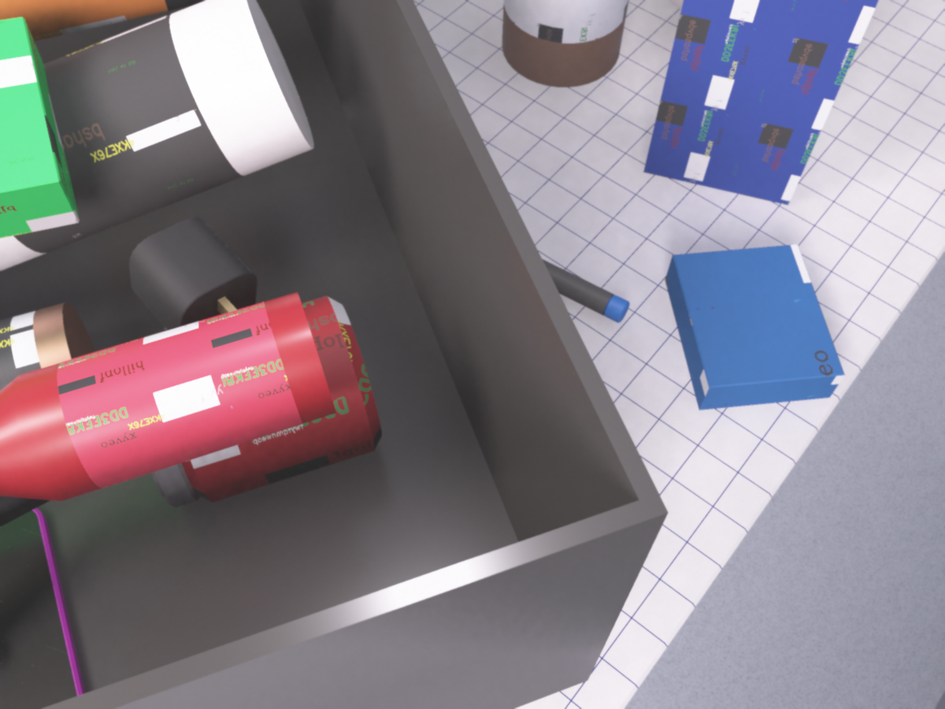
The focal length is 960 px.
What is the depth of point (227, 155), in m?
0.485
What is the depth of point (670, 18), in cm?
72.9
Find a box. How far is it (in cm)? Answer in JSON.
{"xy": [751, 327], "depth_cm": 55.0}
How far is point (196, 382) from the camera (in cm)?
38.8
